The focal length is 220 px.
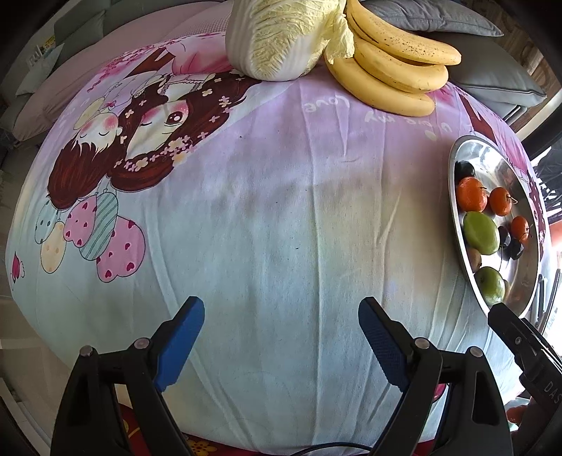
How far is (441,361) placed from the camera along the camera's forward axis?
52mm

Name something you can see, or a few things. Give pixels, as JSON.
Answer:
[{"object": "bowl", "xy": [456, 164]}]

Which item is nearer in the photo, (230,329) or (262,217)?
(230,329)

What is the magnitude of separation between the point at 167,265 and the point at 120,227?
0.069 metres

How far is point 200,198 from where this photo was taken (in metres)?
0.169

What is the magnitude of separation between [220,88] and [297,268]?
22.2cm

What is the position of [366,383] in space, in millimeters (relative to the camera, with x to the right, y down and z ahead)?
(69, 114, 134)

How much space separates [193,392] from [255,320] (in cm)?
8.4

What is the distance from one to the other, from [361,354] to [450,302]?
0.100 meters

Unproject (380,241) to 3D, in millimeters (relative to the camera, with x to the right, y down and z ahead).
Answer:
(82, 0, 163)

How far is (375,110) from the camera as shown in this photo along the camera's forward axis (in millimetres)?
200

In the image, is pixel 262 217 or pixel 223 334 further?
pixel 262 217

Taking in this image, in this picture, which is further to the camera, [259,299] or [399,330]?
[259,299]

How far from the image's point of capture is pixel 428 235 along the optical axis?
0.164 metres

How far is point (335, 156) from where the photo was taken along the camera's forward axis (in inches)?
7.09

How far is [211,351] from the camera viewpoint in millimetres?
141

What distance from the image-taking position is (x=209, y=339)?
0.143 meters

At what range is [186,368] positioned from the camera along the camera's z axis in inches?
5.35
